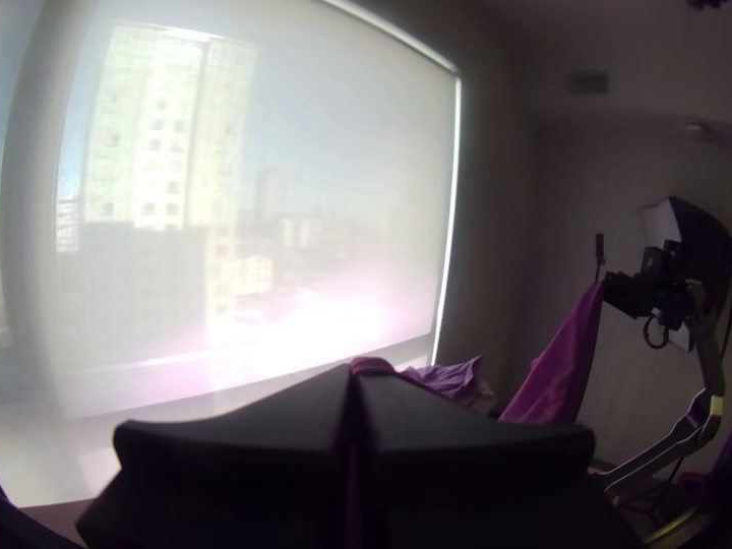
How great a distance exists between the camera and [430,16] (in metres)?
1.15

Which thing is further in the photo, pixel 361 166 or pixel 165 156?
pixel 361 166

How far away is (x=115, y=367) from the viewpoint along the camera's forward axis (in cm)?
59.1

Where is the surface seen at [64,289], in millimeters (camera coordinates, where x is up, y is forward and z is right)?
(-26, 499, -590)

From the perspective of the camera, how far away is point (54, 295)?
1.586 feet

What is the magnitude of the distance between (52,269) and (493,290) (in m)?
1.75

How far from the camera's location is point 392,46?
1015mm

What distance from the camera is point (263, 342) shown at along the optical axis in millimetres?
856

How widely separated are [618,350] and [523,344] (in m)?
0.61

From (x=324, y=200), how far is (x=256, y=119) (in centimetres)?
28.7

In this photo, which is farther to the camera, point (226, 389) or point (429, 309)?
point (429, 309)

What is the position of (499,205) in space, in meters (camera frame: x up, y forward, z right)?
(0.339, 1.622, 0.660)

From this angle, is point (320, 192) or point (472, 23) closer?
point (320, 192)

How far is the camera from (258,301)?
831 millimetres

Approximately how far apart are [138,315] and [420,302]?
951 mm

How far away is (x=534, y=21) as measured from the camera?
1.49 metres

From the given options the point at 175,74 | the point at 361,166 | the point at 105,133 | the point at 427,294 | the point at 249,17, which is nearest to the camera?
the point at 105,133

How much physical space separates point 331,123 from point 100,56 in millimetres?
631

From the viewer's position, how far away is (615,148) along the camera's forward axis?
5.017 ft

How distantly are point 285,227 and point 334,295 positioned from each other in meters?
0.26

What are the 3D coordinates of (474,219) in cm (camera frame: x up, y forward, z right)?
(24.1, 146.3, 47.1)

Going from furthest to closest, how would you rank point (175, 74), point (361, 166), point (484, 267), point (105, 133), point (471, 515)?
point (484, 267)
point (361, 166)
point (175, 74)
point (105, 133)
point (471, 515)

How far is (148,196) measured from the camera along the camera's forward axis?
0.61 metres
